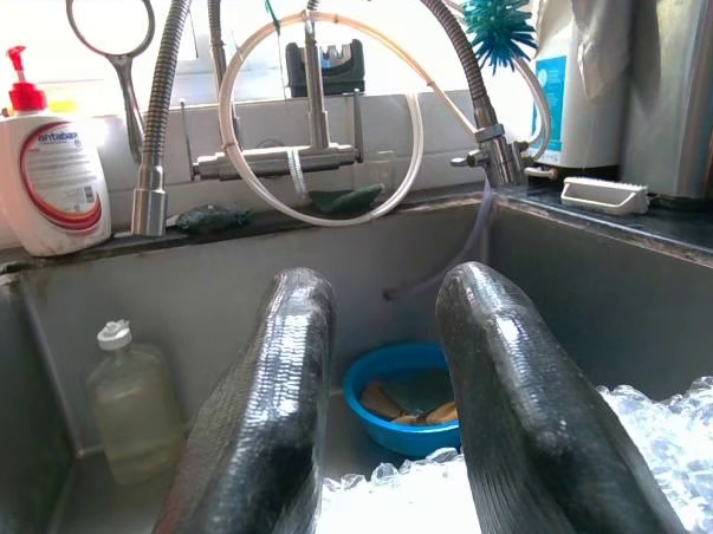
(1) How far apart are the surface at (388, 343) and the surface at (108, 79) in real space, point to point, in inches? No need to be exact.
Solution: 17 inches
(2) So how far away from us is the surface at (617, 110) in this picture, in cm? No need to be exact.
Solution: 49 centimeters
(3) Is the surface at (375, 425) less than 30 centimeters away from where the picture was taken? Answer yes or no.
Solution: no
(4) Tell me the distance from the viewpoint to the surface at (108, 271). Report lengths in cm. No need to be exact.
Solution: 48 centimeters
